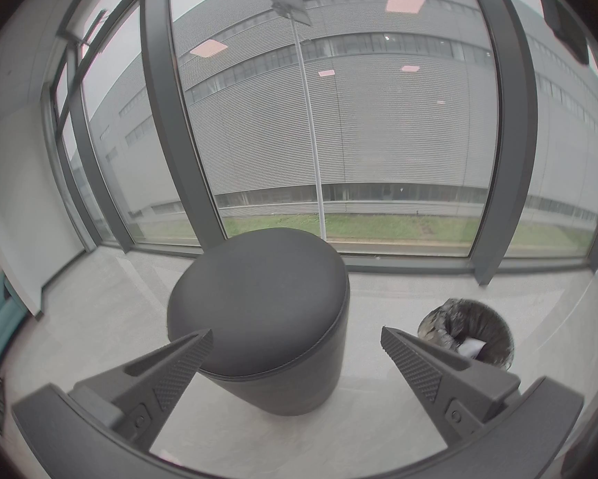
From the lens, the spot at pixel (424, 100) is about 48.1 cm away.
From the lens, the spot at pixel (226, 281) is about 27.2 cm away.
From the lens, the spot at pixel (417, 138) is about 56.6 cm away.
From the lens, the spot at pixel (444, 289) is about 66.8 cm away.
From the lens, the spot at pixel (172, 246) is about 129.8 cm away.
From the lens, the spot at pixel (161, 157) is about 88.0 cm away.
